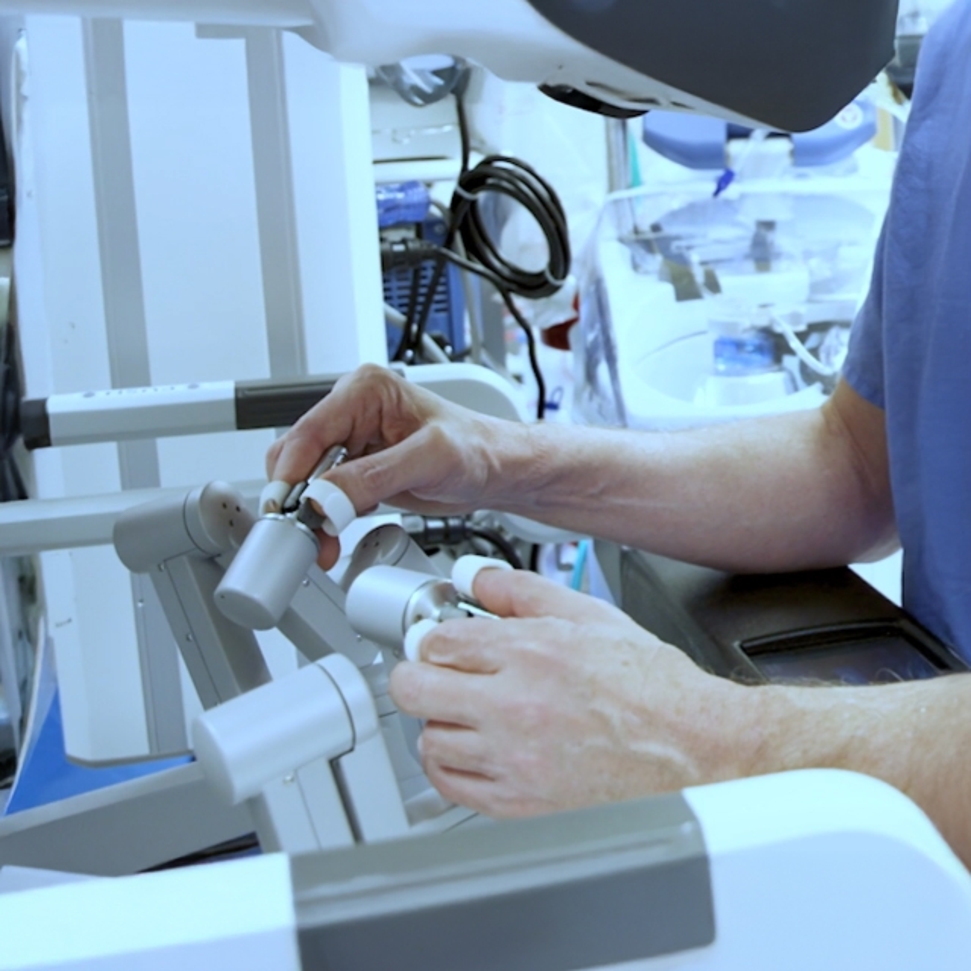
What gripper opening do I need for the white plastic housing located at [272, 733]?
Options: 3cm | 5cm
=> 5cm
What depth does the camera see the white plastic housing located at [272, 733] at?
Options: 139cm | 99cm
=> 99cm
